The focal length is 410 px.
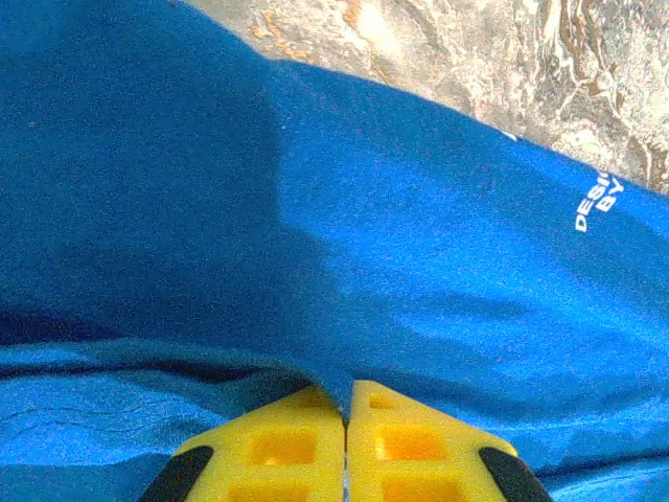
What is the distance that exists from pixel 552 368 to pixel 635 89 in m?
0.12

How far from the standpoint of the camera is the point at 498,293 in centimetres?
15.3

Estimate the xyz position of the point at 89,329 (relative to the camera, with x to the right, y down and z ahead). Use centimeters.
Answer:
(-6.7, 2.1, 10.9)

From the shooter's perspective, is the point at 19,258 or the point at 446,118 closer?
the point at 19,258

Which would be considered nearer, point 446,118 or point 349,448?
point 349,448

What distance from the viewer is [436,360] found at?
0.509ft

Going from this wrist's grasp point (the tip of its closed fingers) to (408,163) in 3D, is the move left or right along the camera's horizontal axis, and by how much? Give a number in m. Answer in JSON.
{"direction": "right", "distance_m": 0.018}

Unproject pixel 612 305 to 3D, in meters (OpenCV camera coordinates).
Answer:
(0.116, 0.023, 0.173)

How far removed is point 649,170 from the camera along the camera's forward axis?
17.3cm

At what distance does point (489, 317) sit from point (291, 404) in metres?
0.10

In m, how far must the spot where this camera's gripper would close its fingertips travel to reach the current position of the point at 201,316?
0.05

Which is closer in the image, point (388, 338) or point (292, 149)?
point (292, 149)

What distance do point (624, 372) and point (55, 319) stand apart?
239 millimetres

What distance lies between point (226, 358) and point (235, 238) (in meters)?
0.03

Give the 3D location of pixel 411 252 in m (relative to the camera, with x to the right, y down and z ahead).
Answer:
(0.023, 0.000, 0.132)

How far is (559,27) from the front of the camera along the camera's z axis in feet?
0.45

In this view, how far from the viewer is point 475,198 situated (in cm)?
13.1

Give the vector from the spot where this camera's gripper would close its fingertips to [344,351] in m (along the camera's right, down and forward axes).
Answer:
(0.000, -0.001, 0.046)

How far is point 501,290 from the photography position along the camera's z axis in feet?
0.50

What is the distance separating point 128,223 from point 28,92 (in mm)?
34

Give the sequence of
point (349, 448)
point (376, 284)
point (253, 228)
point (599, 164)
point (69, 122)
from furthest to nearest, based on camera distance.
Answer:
point (599, 164) → point (376, 284) → point (253, 228) → point (69, 122) → point (349, 448)

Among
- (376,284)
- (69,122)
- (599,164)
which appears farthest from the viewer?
(599,164)

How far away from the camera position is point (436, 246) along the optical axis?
13.4 cm

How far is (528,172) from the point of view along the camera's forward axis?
5.54 inches

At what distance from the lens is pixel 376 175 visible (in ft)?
0.38

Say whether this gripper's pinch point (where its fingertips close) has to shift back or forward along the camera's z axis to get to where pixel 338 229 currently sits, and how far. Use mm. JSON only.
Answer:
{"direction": "forward", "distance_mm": 29}

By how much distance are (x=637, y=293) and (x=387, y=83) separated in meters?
0.15
